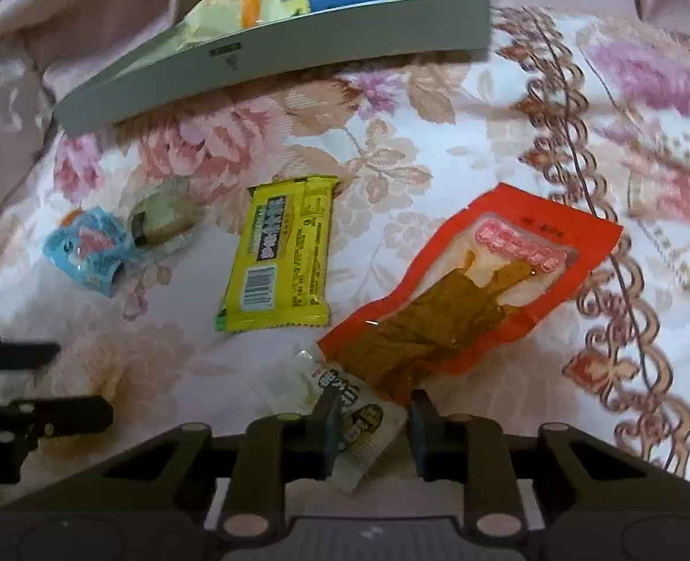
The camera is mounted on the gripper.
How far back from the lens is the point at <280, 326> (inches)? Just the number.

8.3

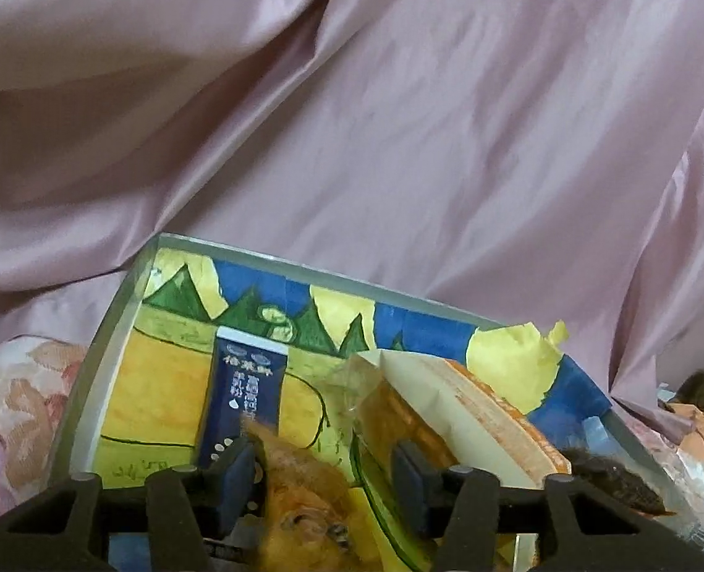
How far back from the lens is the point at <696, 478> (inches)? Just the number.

16.7

